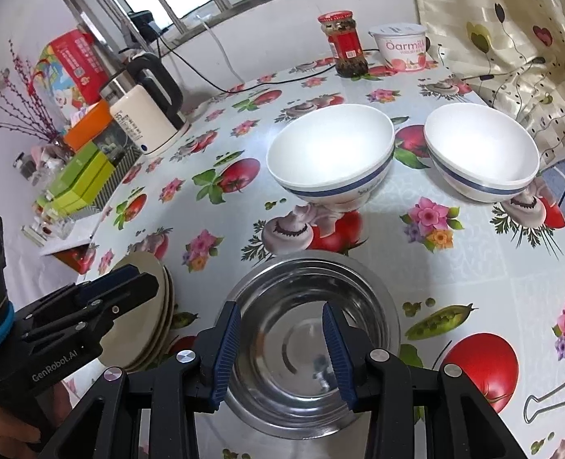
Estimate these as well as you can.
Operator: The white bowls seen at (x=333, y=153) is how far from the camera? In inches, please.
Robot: 9.3 in from the camera.
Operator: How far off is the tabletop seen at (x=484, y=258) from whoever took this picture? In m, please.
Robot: 0.155 m.
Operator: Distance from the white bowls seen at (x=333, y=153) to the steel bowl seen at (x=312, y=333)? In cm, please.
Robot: Best guess: 16.6 cm.
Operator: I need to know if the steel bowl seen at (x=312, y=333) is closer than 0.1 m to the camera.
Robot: No.
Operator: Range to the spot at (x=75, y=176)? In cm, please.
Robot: Roughly 49.3 cm from the viewpoint.
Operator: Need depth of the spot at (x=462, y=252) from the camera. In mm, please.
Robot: About 168 mm.
